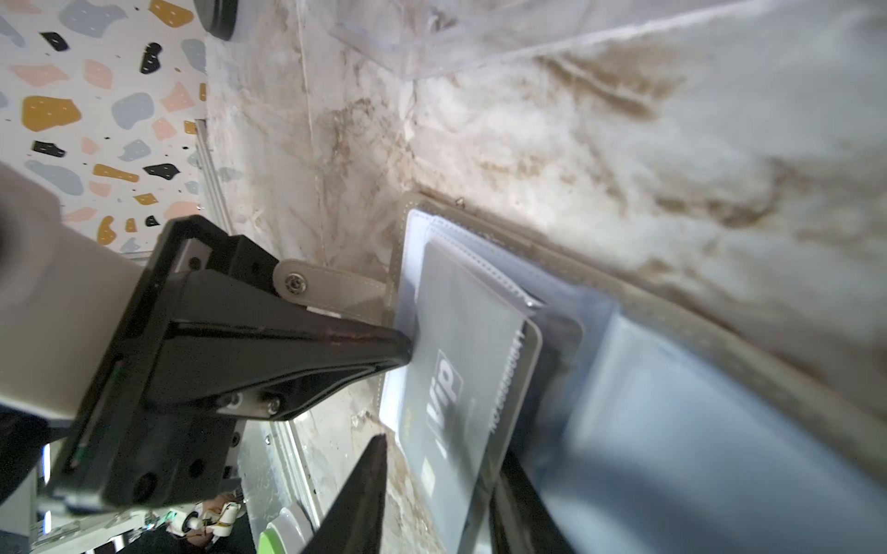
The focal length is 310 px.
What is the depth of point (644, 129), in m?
0.063
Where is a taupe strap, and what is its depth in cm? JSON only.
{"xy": [309, 283], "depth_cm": 14.3}
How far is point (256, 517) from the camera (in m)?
0.530
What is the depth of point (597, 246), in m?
0.073
